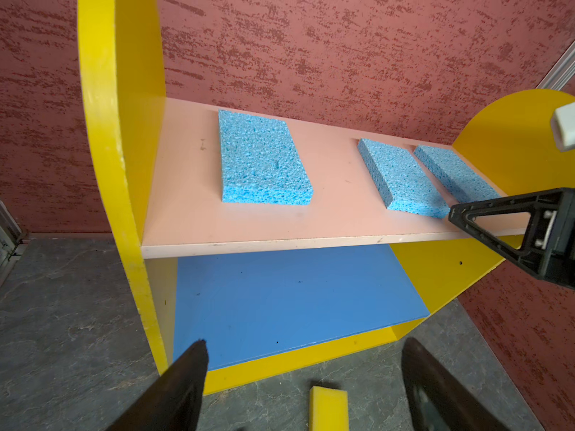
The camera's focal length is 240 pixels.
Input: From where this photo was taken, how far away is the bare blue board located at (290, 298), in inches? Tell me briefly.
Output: 17.8 in or so.
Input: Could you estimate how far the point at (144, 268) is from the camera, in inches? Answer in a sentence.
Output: Its depth is about 6.7 in.
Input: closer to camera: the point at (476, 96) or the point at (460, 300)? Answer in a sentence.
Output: That's the point at (476, 96).
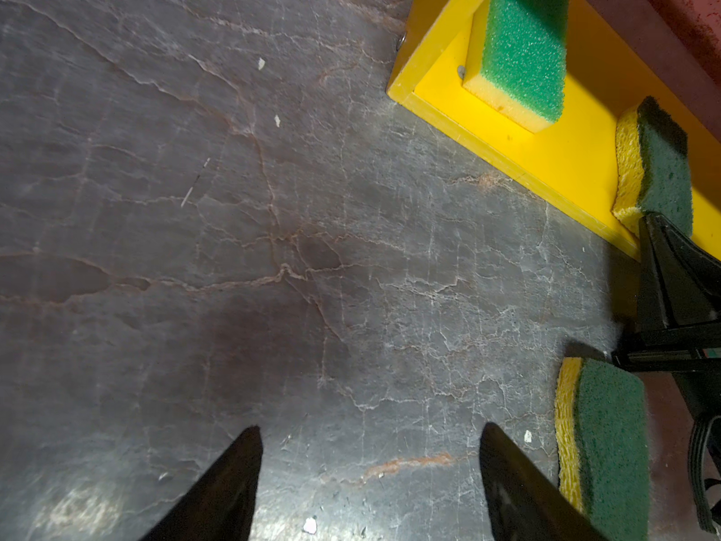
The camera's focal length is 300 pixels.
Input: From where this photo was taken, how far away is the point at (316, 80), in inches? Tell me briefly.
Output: 6.7 in or so.
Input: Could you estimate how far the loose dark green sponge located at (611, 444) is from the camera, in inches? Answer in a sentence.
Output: Its depth is about 7.5 in.
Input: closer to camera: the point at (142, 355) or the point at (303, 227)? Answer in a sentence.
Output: That's the point at (142, 355).
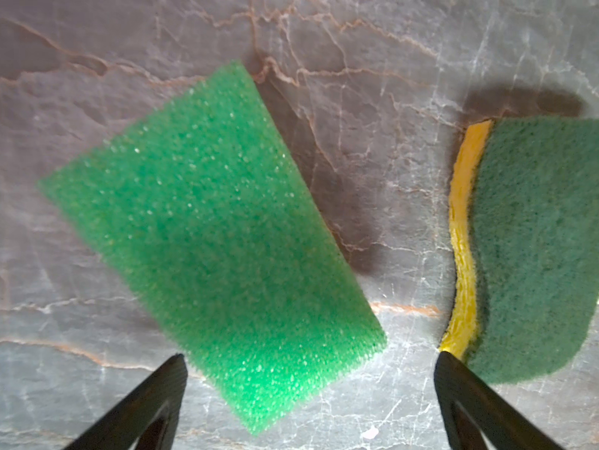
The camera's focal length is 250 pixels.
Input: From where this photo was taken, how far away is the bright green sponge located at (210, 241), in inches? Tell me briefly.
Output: 3.4 in or so.
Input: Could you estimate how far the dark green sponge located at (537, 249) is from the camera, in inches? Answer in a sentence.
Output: Its depth is about 4.0 in.
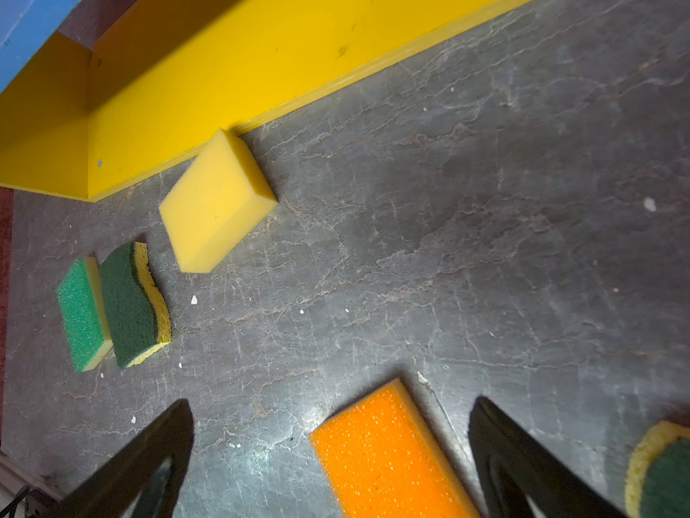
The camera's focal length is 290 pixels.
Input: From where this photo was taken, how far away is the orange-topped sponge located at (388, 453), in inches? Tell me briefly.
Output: 6.8 in or so.
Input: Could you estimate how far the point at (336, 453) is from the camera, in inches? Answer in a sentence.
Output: Its depth is about 7.3 in.
